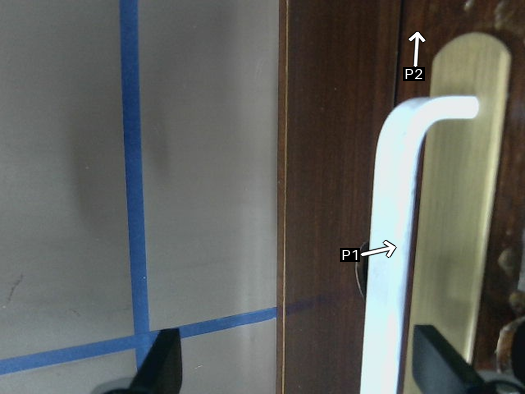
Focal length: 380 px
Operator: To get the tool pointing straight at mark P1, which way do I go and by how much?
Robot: That's 31 mm to the right and 44 mm up.
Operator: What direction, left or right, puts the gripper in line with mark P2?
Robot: That's right.
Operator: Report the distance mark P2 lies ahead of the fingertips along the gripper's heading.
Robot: Approximately 6 mm.
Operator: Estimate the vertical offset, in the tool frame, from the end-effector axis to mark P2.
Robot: Moving 123 mm up aligns it.
